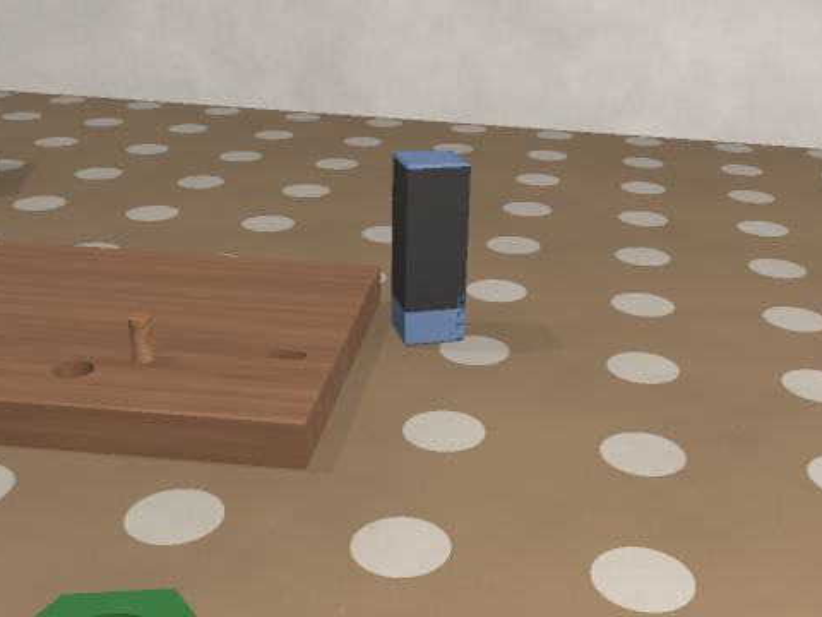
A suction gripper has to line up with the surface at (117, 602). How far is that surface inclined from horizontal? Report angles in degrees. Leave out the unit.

0

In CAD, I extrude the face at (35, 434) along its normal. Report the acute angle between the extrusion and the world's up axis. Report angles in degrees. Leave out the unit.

90

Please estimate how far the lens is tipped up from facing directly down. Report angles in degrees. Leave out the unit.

67

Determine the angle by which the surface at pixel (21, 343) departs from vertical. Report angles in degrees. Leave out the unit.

90

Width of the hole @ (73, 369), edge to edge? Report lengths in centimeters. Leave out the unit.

1

